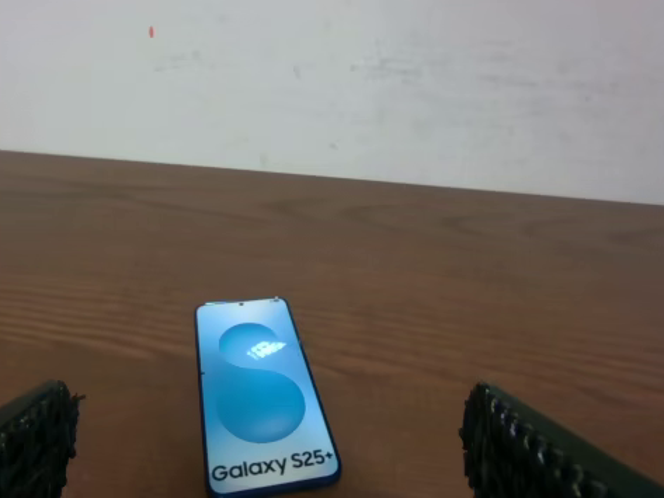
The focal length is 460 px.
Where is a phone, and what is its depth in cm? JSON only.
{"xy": [268, 448], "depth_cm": 26.0}
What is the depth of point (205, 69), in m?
0.56
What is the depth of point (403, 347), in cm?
34.6
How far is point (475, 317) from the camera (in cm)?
38.0
